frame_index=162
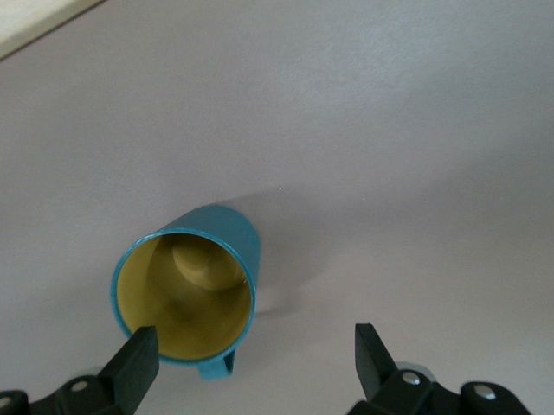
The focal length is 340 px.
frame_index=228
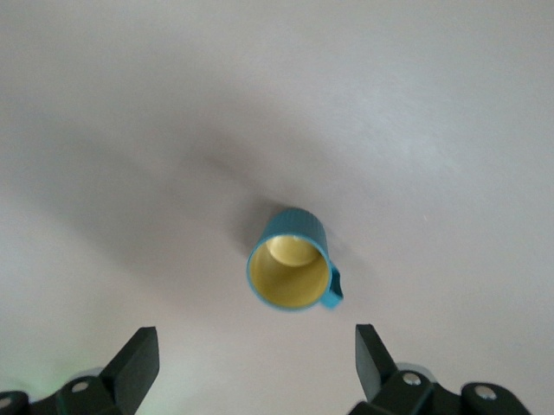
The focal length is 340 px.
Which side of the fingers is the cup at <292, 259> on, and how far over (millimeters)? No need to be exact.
right by 30
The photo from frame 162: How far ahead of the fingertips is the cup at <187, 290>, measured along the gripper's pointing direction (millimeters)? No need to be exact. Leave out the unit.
100
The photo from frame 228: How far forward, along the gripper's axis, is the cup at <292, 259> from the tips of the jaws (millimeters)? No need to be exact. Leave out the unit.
236
